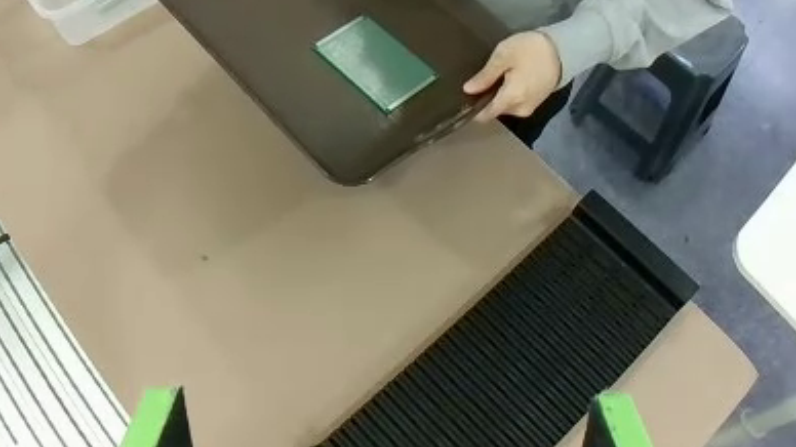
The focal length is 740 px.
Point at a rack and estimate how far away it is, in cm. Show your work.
Location: (489, 380)
Opposite edges: (448, 330), (556, 444)
Span in pixels = √((556 − 448)² + (444 − 330)²) = 157 px
True span ≈ 17.8 cm
Distance = focal length × true span / span in pixels = 740 × 17.8 / 157 = 83.9 cm
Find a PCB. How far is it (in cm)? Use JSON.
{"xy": [376, 62], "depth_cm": 78.7}
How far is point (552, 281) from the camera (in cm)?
84.0
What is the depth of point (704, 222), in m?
1.87
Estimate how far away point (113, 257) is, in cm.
87.6
